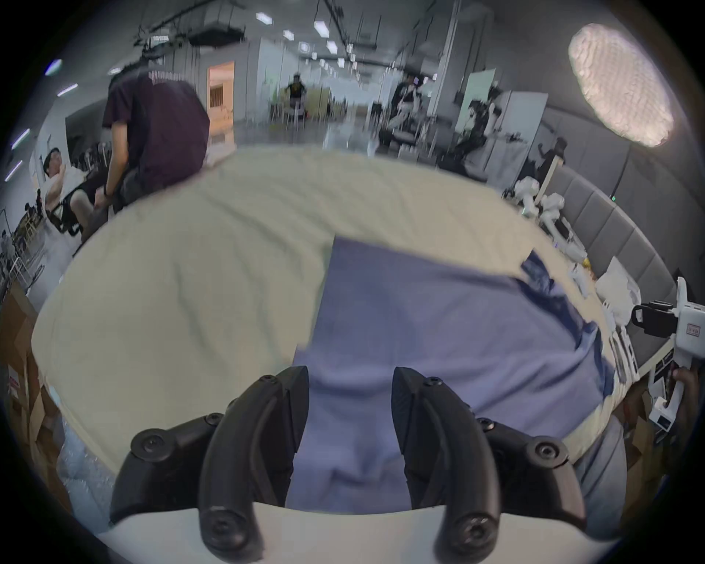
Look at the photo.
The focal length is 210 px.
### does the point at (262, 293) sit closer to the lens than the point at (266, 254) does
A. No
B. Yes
B. Yes

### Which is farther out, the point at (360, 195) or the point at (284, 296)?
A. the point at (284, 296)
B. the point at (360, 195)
B. the point at (360, 195)

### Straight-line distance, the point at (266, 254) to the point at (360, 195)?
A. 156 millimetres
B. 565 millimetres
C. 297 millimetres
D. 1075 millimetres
C. 297 millimetres

